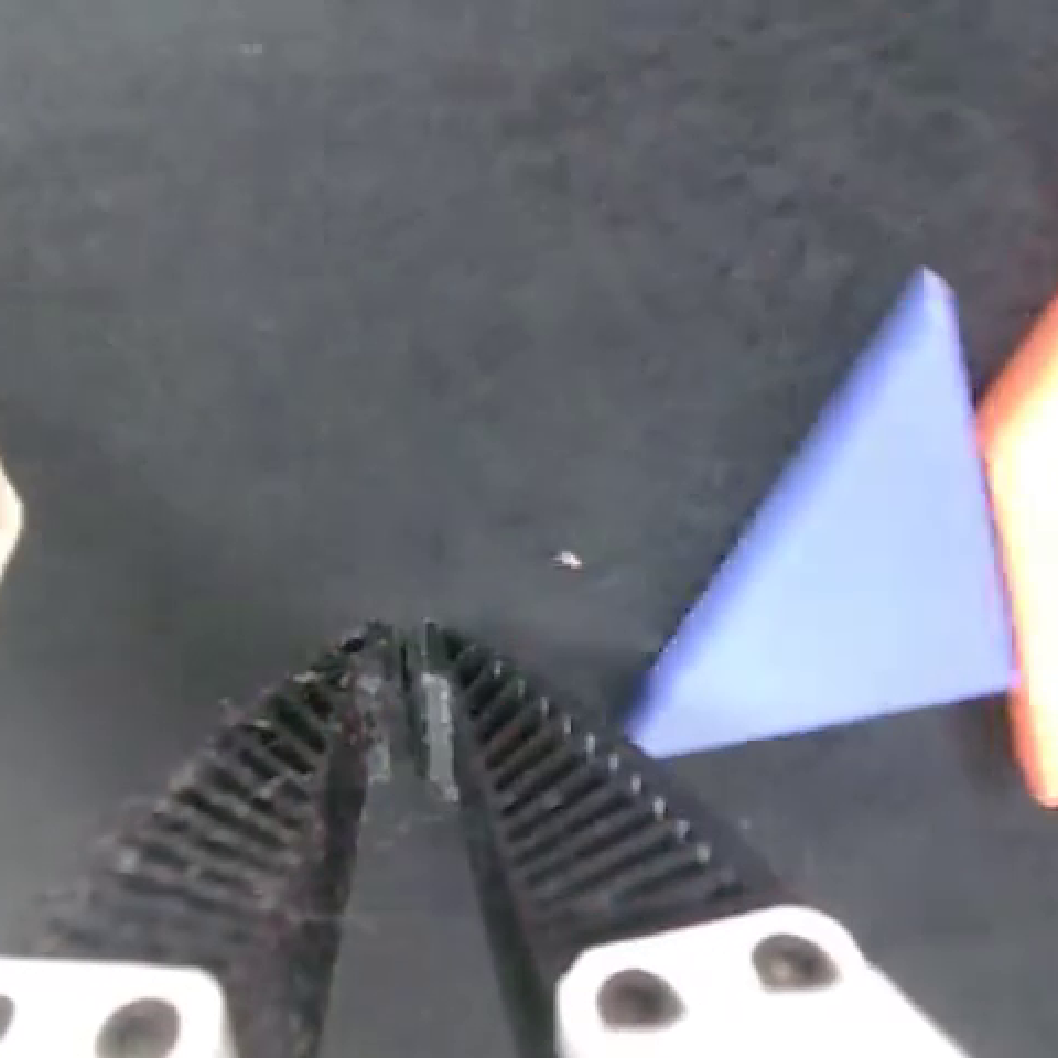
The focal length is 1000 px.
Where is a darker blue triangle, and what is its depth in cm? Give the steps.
Pixel: (856, 607)
Edge pixels: (770, 499), (1013, 660)
Span in pixels = sqrt((1013 - 770)^2 + (660 - 499)^2) = 291 px
Physical span ≈ 3.3 cm
Depth = focal length * physical span / span in pixels = 1000 * 3.3 / 291 = 11.3 cm
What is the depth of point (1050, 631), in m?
0.110
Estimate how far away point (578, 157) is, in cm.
10.2
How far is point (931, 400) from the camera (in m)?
0.105
